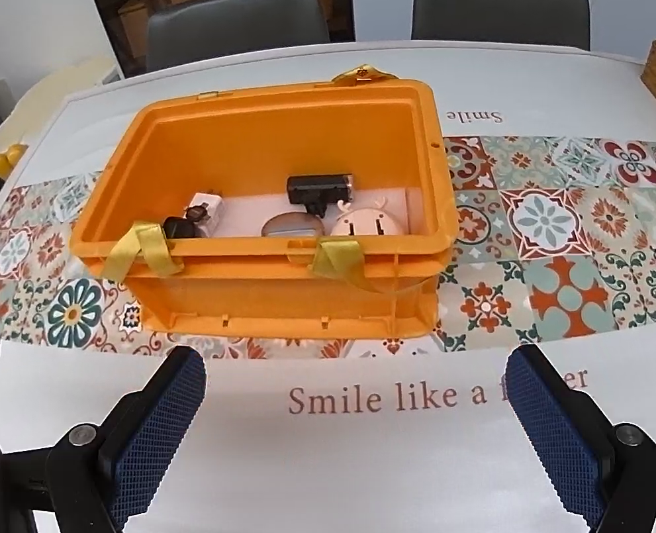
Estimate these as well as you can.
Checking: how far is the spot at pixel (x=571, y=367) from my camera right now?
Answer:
Around 32.3 centimetres
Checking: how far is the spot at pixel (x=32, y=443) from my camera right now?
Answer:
Around 33.3 centimetres
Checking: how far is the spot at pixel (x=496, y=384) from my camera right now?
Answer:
Around 32.9 centimetres
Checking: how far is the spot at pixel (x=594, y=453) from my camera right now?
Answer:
Around 6.5 centimetres
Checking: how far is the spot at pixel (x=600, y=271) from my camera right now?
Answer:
Around 37.1 centimetres
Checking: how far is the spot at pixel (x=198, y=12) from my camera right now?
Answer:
Around 66.3 centimetres
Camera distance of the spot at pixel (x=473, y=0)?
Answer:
Around 62.0 centimetres
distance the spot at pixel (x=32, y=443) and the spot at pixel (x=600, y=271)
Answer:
Around 65.0 centimetres
